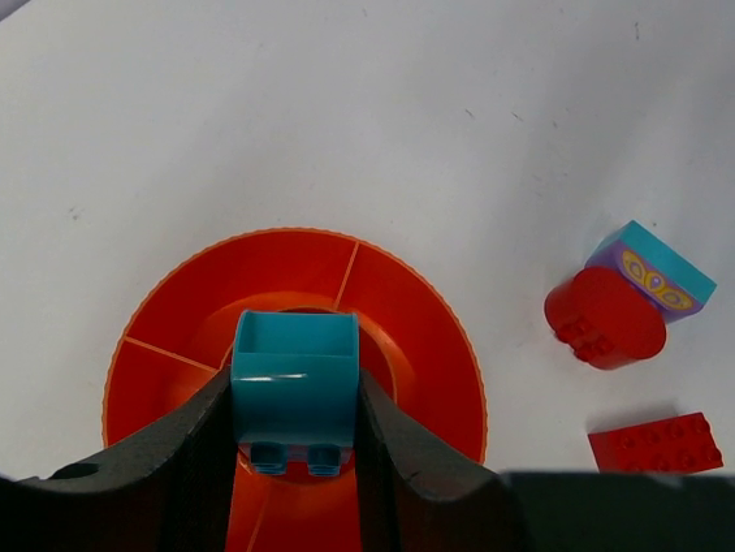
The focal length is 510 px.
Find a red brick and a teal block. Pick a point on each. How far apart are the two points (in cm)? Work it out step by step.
Red brick: at (664, 443), depth ~ 28.4 cm
Teal block: at (294, 371), depth ~ 12.7 cm
Offset in the image plane ~ 21.0 cm
Depth offset = 28.4 - 12.7 = 15.7 cm
Straight-line distance = sqrt(offset in the image plane**2 + depth offset**2) = sqrt(21.0**2 + 15.7**2) = 26.2 cm
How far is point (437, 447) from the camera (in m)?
0.089
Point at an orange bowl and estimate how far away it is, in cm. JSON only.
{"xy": [423, 300], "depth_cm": 22.2}
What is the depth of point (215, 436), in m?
0.106
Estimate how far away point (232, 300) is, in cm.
25.2
